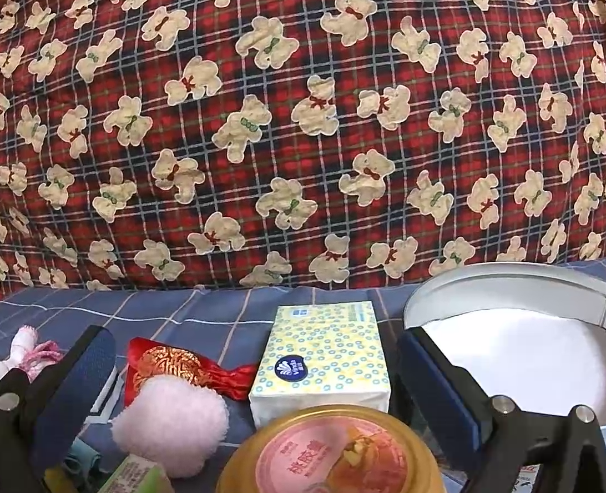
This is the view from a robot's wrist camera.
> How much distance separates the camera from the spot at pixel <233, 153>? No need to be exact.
Roughly 41 cm.
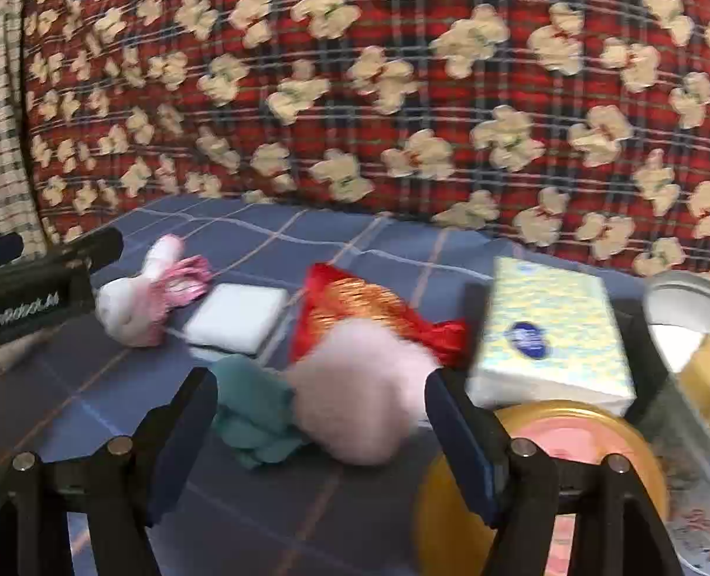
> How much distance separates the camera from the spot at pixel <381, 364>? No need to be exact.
Roughly 18 cm.
